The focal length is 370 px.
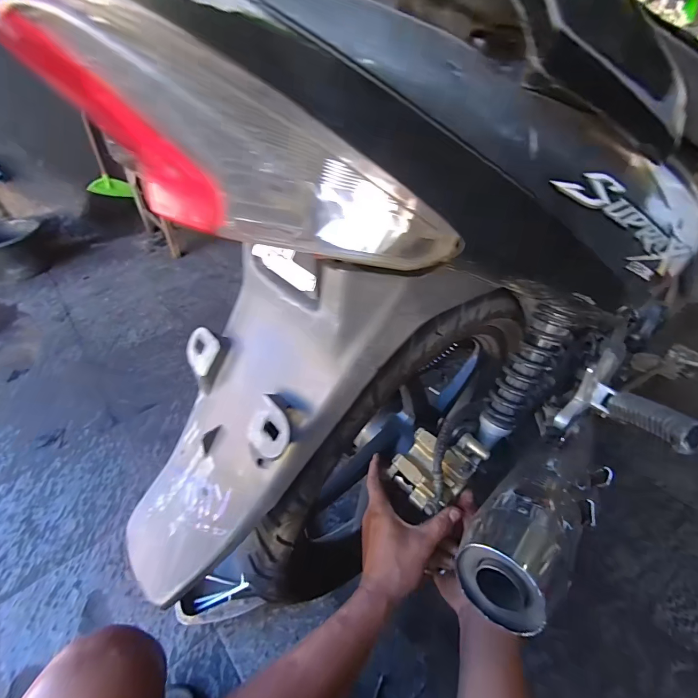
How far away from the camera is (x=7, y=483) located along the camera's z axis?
86.7 centimetres

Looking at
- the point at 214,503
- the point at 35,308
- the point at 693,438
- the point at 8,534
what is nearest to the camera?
the point at 214,503

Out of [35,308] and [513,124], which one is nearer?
[513,124]

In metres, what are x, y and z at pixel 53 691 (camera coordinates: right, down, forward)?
(-0.214, 0.248, 0.280)

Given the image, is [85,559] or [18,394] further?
[18,394]

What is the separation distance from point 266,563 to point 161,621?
0.458 m

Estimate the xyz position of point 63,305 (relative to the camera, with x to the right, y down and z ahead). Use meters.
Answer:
(-1.051, -0.163, 1.387)

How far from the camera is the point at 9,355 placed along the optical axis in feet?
3.967

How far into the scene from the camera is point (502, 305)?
0.461 m

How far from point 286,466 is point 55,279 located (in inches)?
68.10

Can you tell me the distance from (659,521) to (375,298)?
0.918 meters

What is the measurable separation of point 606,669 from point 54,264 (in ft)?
7.028

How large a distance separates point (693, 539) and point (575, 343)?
0.501 m

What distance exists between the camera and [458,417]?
1.477 ft

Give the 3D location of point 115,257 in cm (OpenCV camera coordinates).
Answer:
(-104.2, -41.3, 166.6)

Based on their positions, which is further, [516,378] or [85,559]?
[85,559]

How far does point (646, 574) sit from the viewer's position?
0.700 m

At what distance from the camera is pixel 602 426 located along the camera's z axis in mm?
840

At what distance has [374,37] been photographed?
0.119 metres

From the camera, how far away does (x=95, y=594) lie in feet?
2.321

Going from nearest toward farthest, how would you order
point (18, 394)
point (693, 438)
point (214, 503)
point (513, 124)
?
point (513, 124)
point (214, 503)
point (693, 438)
point (18, 394)

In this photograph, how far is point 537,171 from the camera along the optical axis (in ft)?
0.561

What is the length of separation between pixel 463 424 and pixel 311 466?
234mm
